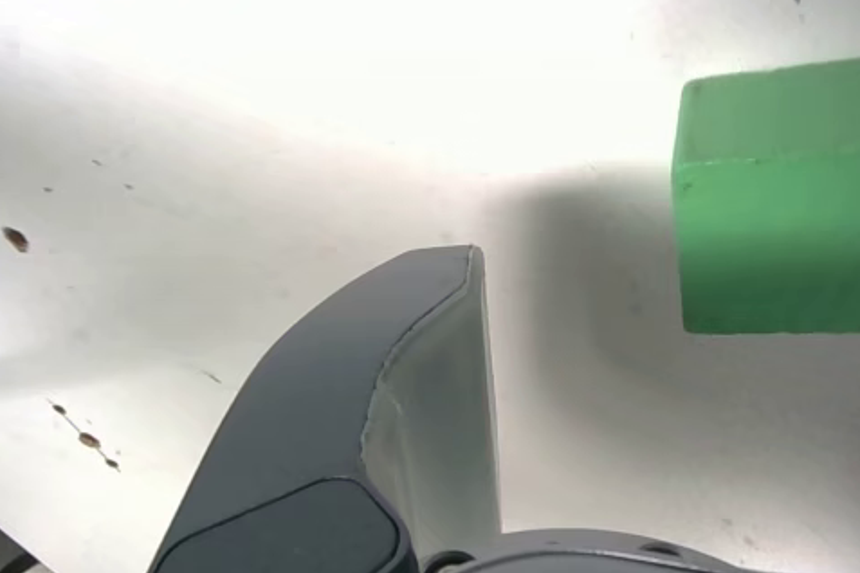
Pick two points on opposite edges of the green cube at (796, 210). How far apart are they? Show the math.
Physical span ≈ 5.5 cm
Edges: (795, 68), (798, 333)
Span in the image = sqrt((798 - 795)^2 + (333 - 68)^2) = 265 px
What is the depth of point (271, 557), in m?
0.068
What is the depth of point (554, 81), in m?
0.162
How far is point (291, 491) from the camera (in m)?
0.075
